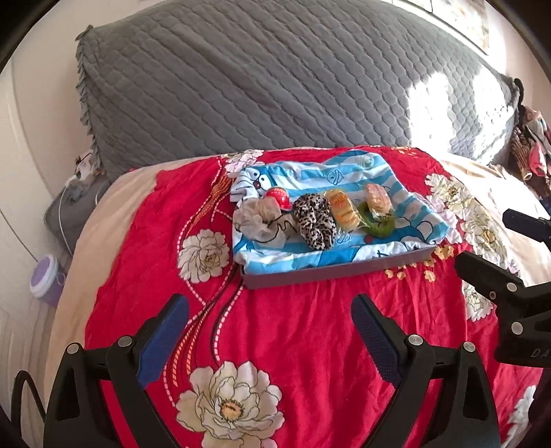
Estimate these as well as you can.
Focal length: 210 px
(1) I'm trying to tell which is farther from the camera, the spot at pixel x=401, y=94 or the flat grey board at x=331, y=272.
(A) the spot at pixel x=401, y=94 (B) the flat grey board at x=331, y=272
Solution: A
(2) From where this photo was taken, how far away is the big grey quilted pillow at x=258, y=86?
(A) 88.2 cm (B) 47.6 cm
Solution: B
(3) In three-dimensional space, how far apart are the flat grey board at x=331, y=272 and the big grey quilted pillow at x=258, y=86?
(A) 24.1 cm (B) 50.9 cm (C) 107.6 cm
Solution: B
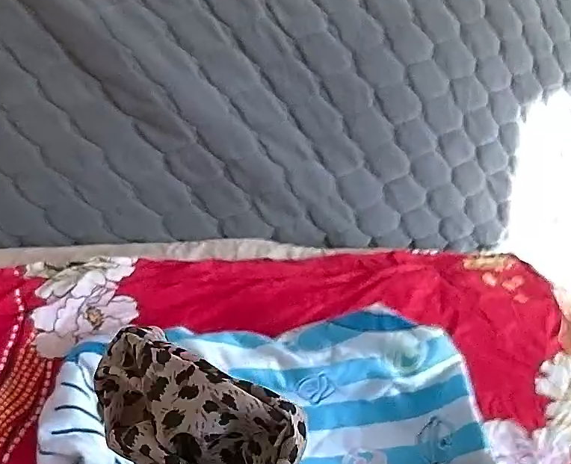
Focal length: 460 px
(4) I'm trying to tell which is farther from the camera, the large grey quilted cushion at x=142, y=65 or the leopard-print scrunchie at x=202, y=438.
(A) the leopard-print scrunchie (B) the large grey quilted cushion
Solution: B
(5) From where this photo was taken, how far away is the spot at pixel x=249, y=43?
(A) 44.4 cm (B) 12.9 cm (C) 29.5 cm (D) 19.5 cm
Solution: A
(6) In three-dimensional space, how far apart are the spot at pixel x=330, y=167 and the large grey quilted cushion at x=142, y=65?
(A) 48.0 cm (B) 11.4 cm (C) 23.5 cm (D) 98.4 cm
Solution: C
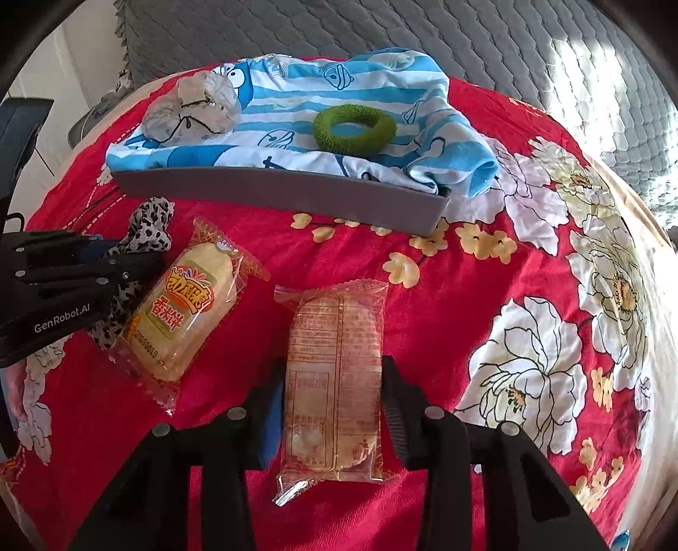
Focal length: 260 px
(7) I'm trying to tell which is farther from the camera, the red floral blanket at x=529, y=296 or the spot at pixel x=164, y=119.
(A) the red floral blanket at x=529, y=296 (B) the spot at pixel x=164, y=119
Solution: B
(8) From where this photo was taken, how far away is the spot at pixel x=216, y=385?
(A) 12.3 cm (B) 8.1 cm
Solution: A
(9) In three-dimensional space, how far apart are the red floral blanket at x=529, y=296 and the spot at pixel x=216, y=385?
(A) 31.6 cm (B) 11.0 cm (C) 18.6 cm
Solution: C
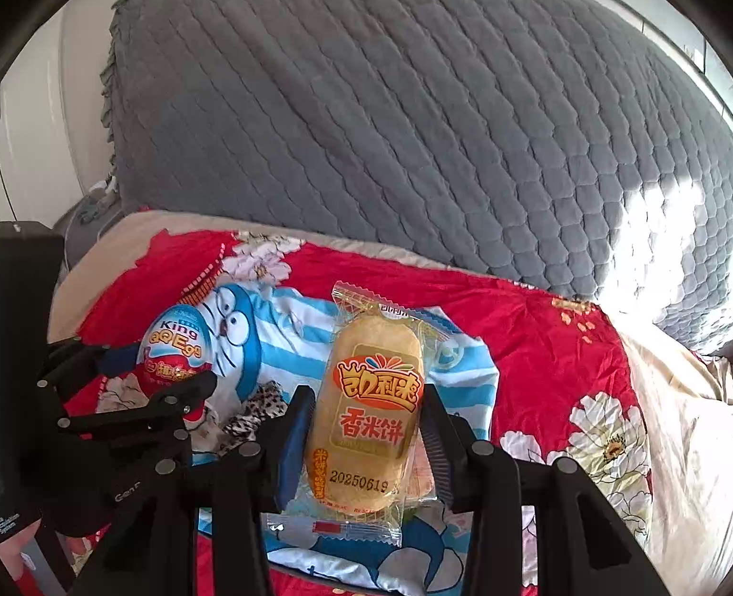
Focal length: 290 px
(10) I'm trying to tell which is farther from the camera, the yellow rice-cracker packet at x=366, y=413 or the spot at pixel x=262, y=124.
(A) the spot at pixel x=262, y=124 (B) the yellow rice-cracker packet at x=366, y=413
Solution: A
(11) From where this photo was taken, how far away is the spot at pixel x=502, y=165?
(A) 36.9 cm (B) 26.2 cm
Solution: A
(12) In three-dimensional space, how far apart are the spot at pixel x=312, y=240 and the yellow rice-cracker packet at x=366, y=413?
(A) 376.5 cm (B) 40.4 cm (C) 85.0 cm (D) 178.9 cm
Solution: B
